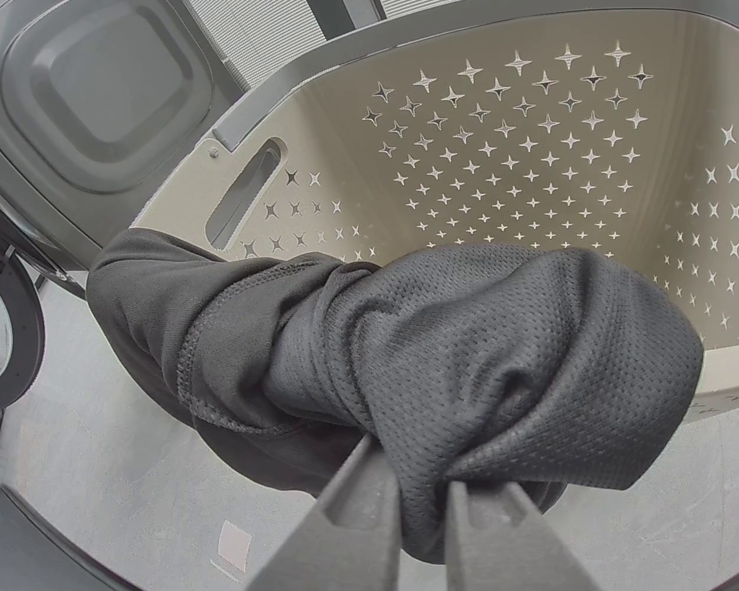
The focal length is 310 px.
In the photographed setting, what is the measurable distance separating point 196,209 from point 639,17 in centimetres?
33.9

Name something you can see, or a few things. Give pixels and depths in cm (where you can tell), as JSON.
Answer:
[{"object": "basket", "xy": [556, 140], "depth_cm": 21.6}, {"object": "cloth", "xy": [462, 351]}]

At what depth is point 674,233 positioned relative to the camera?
19.9 cm

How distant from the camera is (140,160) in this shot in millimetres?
326

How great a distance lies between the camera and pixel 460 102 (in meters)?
0.221

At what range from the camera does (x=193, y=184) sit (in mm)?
189

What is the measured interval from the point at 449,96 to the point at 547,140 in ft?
0.319

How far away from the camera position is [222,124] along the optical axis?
0.201 meters

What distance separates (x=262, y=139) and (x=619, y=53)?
0.955 feet

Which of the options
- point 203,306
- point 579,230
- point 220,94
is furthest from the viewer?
point 220,94

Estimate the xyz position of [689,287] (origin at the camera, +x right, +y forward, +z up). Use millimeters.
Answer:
(282, 185, -4)

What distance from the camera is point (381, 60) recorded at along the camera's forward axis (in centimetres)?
21.0

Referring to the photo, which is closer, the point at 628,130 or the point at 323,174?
the point at 628,130

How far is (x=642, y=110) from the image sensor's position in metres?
0.154

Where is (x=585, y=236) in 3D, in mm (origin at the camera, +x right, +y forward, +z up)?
(247, 293, 62)

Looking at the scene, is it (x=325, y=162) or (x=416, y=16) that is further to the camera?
(x=325, y=162)

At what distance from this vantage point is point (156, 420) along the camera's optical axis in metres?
0.611

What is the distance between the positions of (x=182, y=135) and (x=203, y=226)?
292 mm
